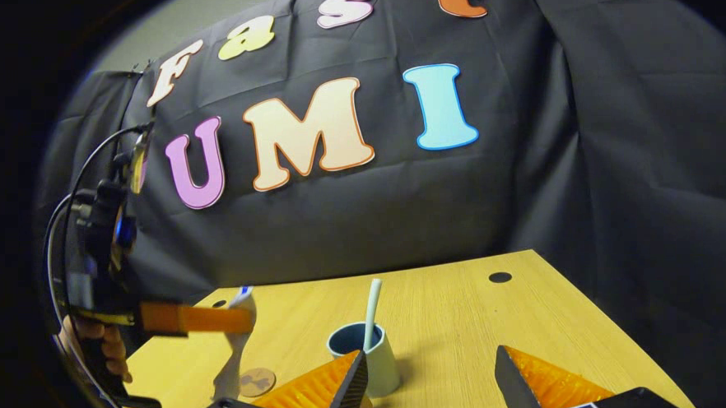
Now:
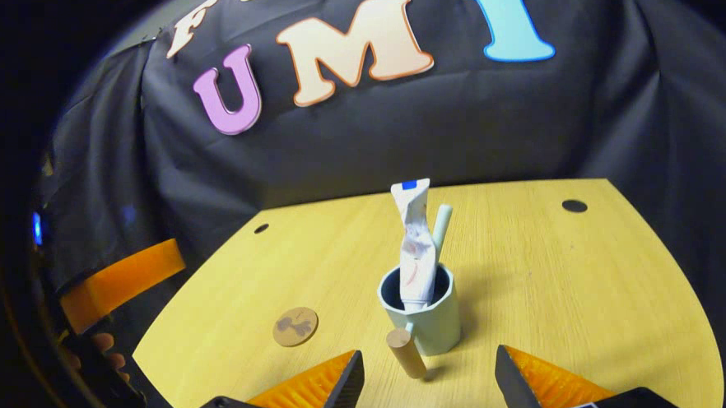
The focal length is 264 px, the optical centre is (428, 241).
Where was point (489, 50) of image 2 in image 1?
[421, 140]
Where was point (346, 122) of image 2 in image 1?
[297, 210]
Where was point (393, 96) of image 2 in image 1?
[340, 187]
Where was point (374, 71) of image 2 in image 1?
[323, 162]
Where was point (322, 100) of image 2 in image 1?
[277, 187]
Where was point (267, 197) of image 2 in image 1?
[224, 276]
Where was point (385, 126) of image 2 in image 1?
[331, 215]
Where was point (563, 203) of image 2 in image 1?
[490, 276]
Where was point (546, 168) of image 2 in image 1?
[475, 248]
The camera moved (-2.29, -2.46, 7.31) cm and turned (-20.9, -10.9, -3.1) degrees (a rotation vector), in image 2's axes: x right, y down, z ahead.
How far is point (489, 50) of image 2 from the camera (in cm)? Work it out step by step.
Same point in image 1: (421, 140)
Lens distortion: too large to triangulate
Estimated depth ~ 44.7 cm
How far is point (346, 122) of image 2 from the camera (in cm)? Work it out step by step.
Same point in image 1: (297, 210)
Lens distortion: too large to triangulate
Estimated depth ~ 60.1 cm
